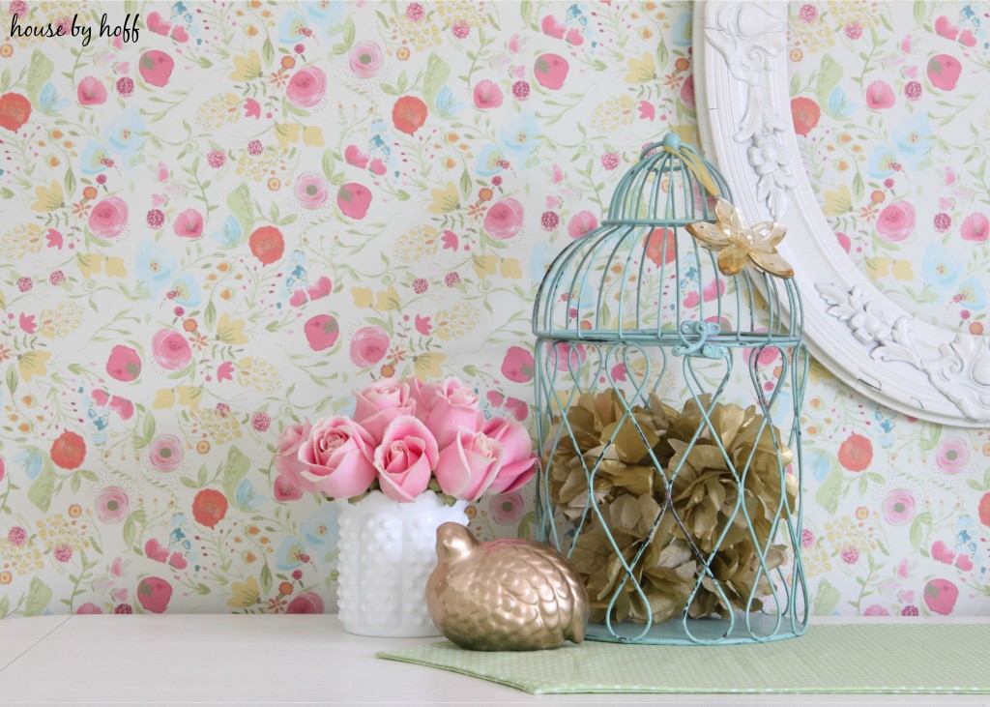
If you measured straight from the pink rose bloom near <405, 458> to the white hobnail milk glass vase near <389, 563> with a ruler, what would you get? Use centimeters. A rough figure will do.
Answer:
~7 cm
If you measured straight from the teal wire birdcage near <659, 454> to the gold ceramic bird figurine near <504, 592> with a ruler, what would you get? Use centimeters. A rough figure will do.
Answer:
~16 cm
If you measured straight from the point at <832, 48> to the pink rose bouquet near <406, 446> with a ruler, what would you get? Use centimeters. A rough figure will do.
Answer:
~45 cm
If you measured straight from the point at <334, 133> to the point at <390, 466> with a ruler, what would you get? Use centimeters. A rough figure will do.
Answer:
~28 cm
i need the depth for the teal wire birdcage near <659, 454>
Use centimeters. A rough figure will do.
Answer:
~108 cm
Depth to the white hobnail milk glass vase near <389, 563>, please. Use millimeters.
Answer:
~1053 mm
